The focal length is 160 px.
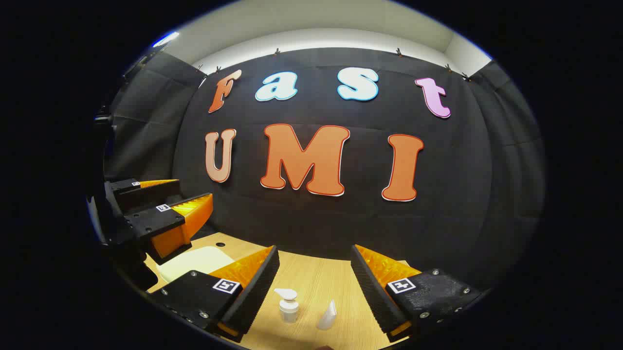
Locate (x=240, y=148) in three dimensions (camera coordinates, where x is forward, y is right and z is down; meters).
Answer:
(0.672, -0.344, -0.168)

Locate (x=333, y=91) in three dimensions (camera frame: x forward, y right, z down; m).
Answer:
(0.570, 0.088, -0.436)

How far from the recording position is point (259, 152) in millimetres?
653

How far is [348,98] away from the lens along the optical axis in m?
0.561

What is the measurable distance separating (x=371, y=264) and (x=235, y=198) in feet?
2.462

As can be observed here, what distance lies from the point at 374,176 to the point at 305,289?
554mm

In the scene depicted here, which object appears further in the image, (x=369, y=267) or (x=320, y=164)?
(x=320, y=164)

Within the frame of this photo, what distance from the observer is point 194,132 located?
2.408 feet

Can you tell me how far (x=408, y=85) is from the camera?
492mm

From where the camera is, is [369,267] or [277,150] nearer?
[369,267]

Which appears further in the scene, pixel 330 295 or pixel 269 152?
pixel 269 152

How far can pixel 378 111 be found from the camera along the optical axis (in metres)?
0.542

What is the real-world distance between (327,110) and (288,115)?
16.8 cm

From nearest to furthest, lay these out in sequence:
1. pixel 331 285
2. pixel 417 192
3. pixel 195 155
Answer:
1. pixel 331 285
2. pixel 417 192
3. pixel 195 155

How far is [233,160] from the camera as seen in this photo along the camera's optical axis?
0.687 metres

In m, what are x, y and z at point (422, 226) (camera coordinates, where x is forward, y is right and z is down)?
(0.556, 0.497, 0.237)

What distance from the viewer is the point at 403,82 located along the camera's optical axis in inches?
19.44

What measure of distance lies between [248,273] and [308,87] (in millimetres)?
744

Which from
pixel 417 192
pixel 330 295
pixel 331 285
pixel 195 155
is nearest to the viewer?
pixel 330 295

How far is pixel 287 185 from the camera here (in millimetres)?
644

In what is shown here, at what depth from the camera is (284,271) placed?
54.3 cm

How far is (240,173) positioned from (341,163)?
468 mm

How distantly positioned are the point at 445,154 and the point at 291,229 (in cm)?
80.6
